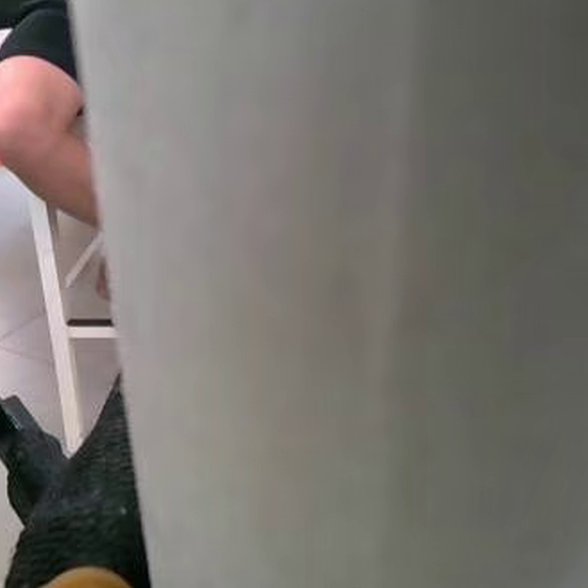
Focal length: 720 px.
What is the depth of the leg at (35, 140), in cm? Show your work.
Physical span ≈ 17.3 cm
Edges: (24, 56), (43, 199)
Span in the image = √((43 − 24)² + (199 − 56)²) = 144 px
Distance from the camera = focal length × physical span / span in the image = 720 × 17.3 / 144 = 86.5 cm
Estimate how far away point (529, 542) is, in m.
0.057
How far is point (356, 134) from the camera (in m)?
0.048
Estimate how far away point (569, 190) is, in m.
0.047
